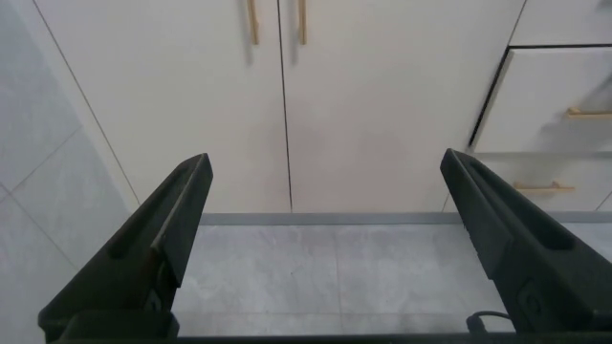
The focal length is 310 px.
the cabinet doors @ (x=291, y=96) z-depth	63 centimetres.
the spot at pixel (x=73, y=24) camera distance	52 centimetres.
distance from the cabinet doors @ (x=291, y=96) to the spot at pixel (x=203, y=61)	18 centimetres.
